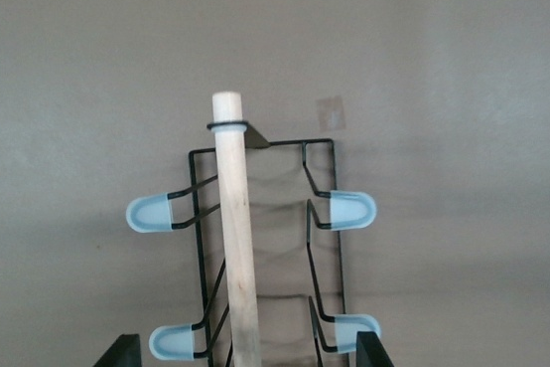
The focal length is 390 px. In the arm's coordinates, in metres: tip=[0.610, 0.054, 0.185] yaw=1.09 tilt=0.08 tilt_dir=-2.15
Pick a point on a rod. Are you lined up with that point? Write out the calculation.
Rod: pixel (236, 250)
Spot straight below the gripper: (255, 324)
Error right in the image ~ -0.007 m
Error up in the image ~ 0.036 m
Image right, in the arm's axes = (cos(yaw), sin(yaw)) = (cos(1.09), sin(1.09)) = (0.462, 0.887)
Image up, in the arm's axes = (-sin(yaw), cos(yaw)) = (-0.887, 0.462)
Move = error right * image right + error up * image up = -0.007 * (0.462, 0.887) + 0.036 * (-0.887, 0.462) = (-0.035, 0.010) m
Target = tip + move = (0.610, 0.054) + (-0.035, 0.010) = (0.575, 0.064) m
Length of the move = sqrt((-0.035)**2 + 0.010**2) = 0.036 m
Lined up (within 0.02 m)? 0.036 >= 0.02, so no
